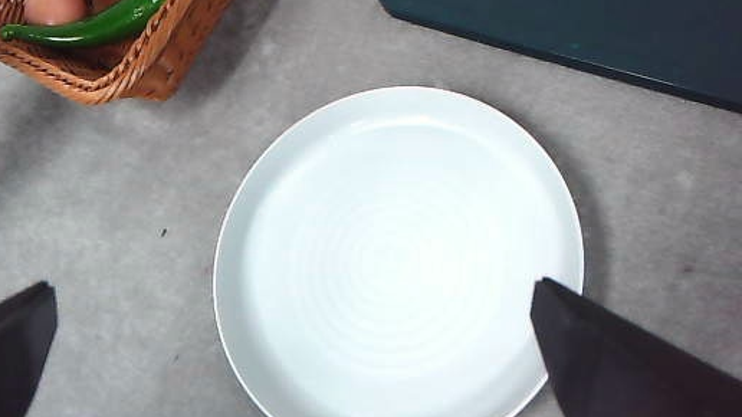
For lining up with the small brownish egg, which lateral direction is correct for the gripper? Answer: Left.
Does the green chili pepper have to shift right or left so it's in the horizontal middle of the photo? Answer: Right.
